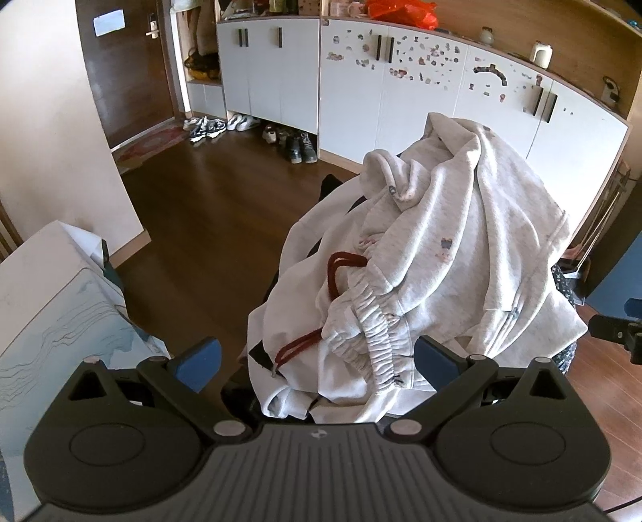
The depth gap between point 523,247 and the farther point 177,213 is 1.36 m.
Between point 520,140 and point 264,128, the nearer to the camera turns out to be point 520,140.
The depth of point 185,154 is 2.09 m.
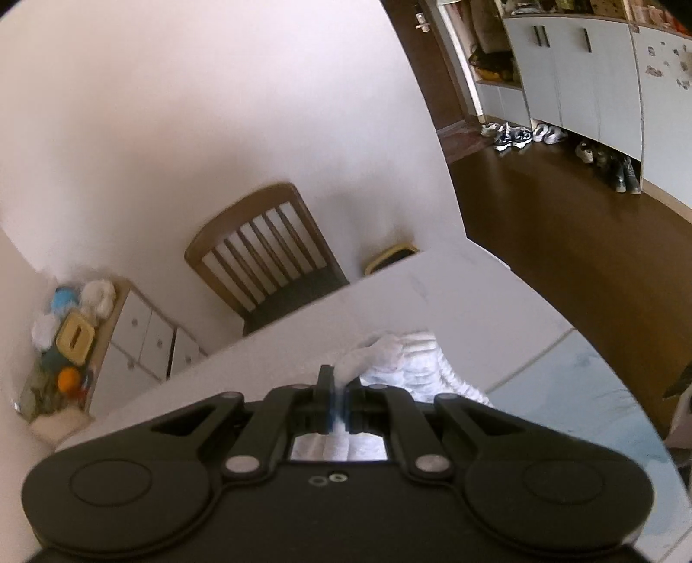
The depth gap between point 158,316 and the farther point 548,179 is 0.44 m.
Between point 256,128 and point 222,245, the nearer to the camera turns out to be point 256,128.
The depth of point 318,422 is 0.09 m.
